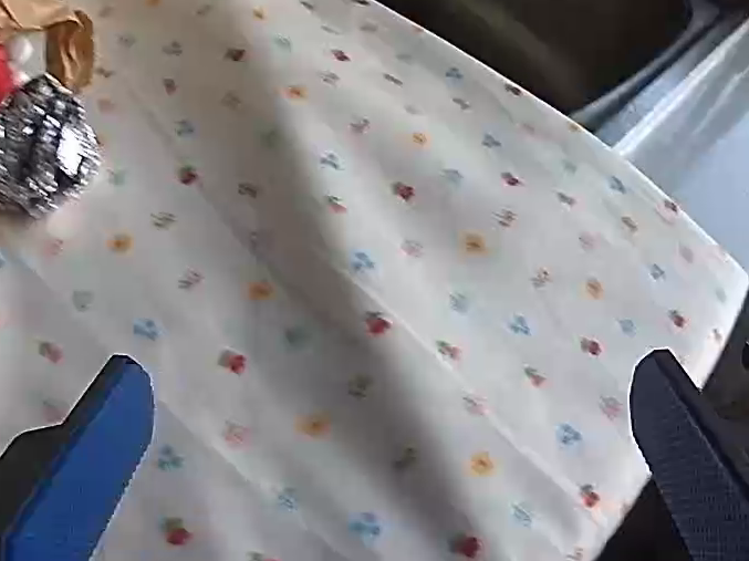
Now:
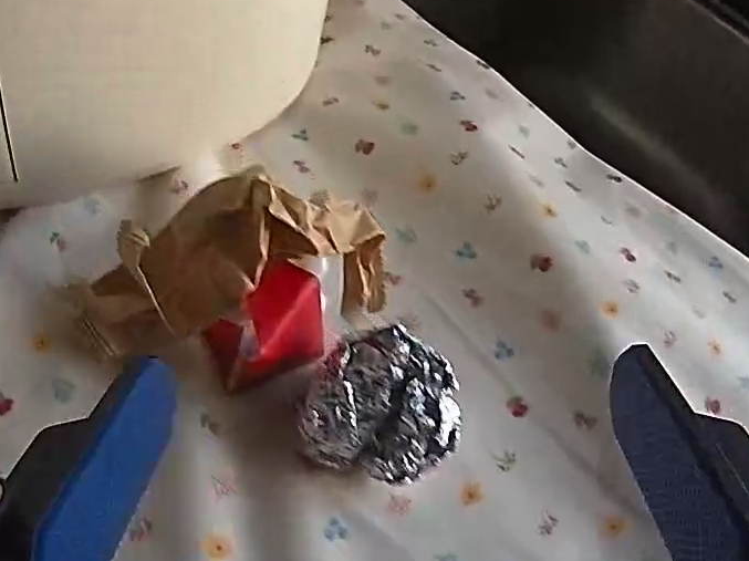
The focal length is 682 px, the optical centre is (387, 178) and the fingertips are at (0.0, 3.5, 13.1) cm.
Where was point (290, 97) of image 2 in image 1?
out of view
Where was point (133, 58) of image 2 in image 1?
out of view
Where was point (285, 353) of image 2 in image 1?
out of view
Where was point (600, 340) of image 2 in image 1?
[275, 117]
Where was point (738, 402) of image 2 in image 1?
[438, 191]
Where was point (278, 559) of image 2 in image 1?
out of view
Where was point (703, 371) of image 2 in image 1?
[396, 157]
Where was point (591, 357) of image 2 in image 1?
[263, 132]
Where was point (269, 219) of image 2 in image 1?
out of view
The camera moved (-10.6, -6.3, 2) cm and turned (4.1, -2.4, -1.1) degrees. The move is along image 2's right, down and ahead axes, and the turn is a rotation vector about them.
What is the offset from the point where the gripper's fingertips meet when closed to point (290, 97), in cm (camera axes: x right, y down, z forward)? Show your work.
Match in image 1: out of view, so can't triangulate
Estimated depth ≈ 28.5 cm
Right of the camera = (x - centre x) × depth / focal length = (290 - 387) × 28.5 / 682 = -4.1 cm
Down from the camera = (y - centre y) × depth / focal length = (97 - 178) × 28.5 / 682 = -3.4 cm
Offset = (right, down, depth) - fingertips = (-4.1, -3.4, 28.5) - (0.0, 3.5, 13.1) = (-4.1, -6.9, 15.4) cm
If I closed now, would that point be between the fingertips? no
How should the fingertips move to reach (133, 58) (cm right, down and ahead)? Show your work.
Match in image 1: out of view, so can't triangulate
Estimated depth ≈ 20.1 cm
Right of the camera ≈ -8.0 cm
Down from the camera ≈ -3.8 cm
Offset = (right, down, depth) - fingertips = (-8.0, -3.8, 20.1) - (0.0, 3.5, 13.1) = (-8.0, -7.3, 7.0) cm
If I closed now, would that point be between the fingertips? no
